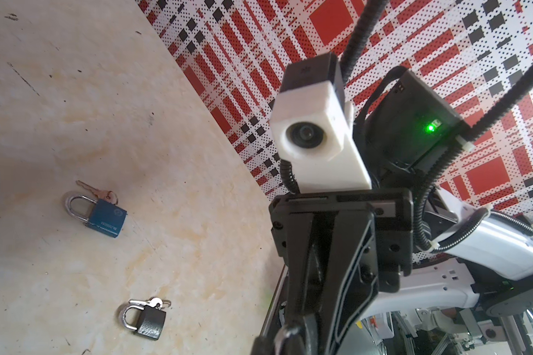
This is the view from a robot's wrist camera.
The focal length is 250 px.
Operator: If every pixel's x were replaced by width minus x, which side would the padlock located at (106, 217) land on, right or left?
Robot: right
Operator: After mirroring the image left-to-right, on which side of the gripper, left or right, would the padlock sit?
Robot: right
